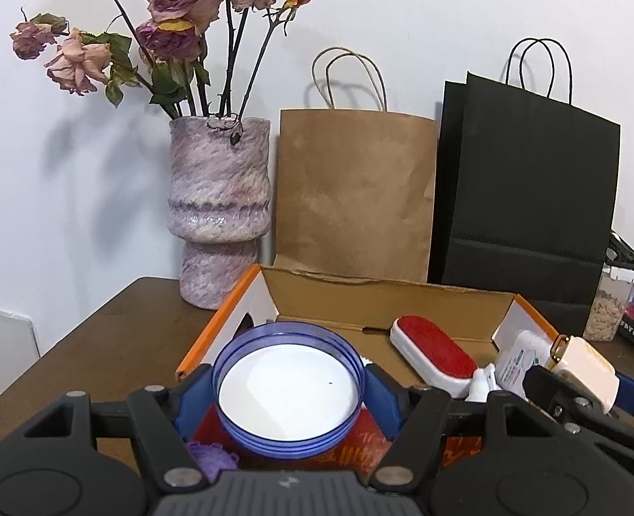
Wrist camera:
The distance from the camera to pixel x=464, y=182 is 38.7 cm.
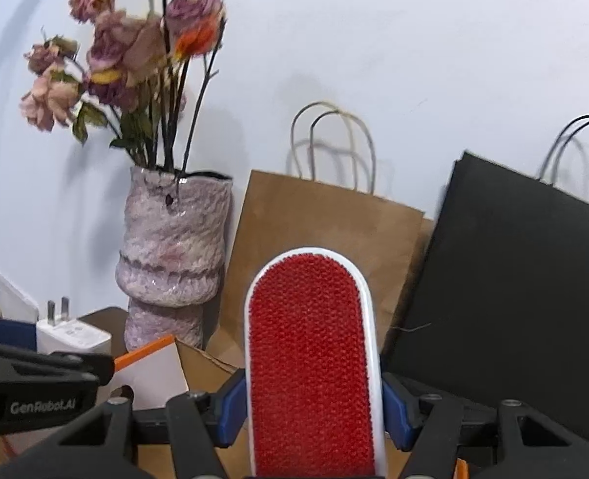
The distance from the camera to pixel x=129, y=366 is 30.6 cm.
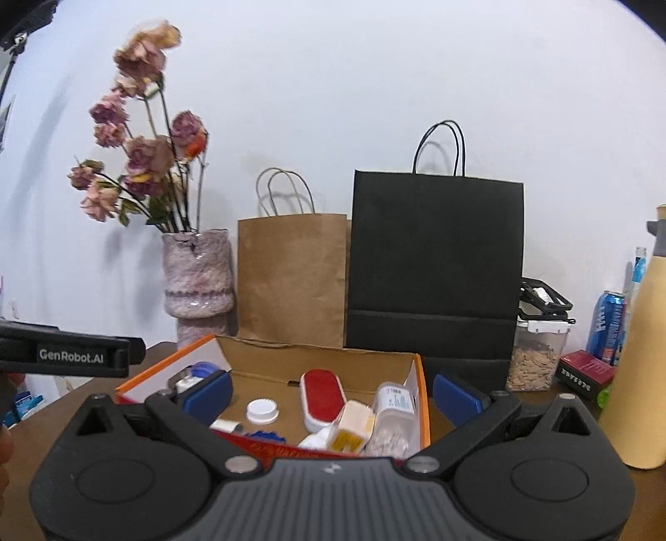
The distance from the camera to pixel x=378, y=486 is 5.0 cm.
